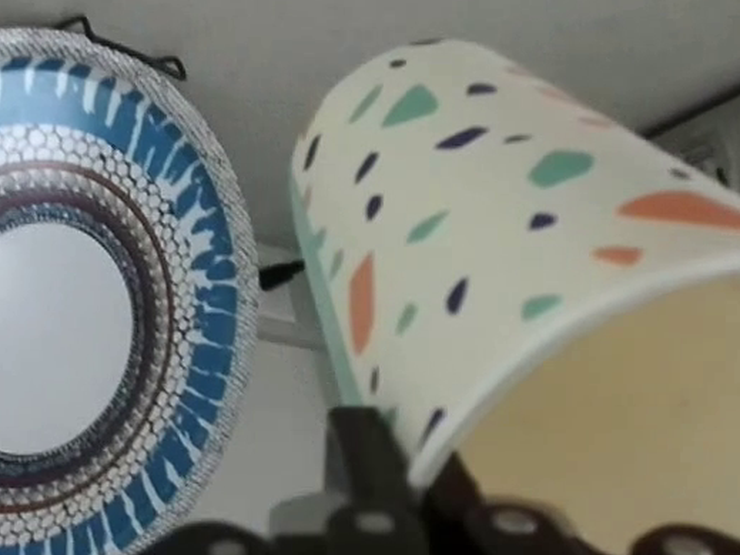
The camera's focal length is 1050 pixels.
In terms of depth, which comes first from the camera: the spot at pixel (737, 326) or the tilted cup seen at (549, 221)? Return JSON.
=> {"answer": "tilted cup seen at (549, 221)"}
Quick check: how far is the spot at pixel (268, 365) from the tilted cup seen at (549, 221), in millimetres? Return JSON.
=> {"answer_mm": 939}
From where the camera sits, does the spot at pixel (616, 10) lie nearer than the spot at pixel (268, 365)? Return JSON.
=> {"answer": true}
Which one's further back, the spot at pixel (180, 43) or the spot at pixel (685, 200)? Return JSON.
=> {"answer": "spot at pixel (180, 43)"}
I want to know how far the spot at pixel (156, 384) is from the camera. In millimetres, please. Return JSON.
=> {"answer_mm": 790}
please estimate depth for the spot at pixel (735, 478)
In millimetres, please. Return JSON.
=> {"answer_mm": 204}
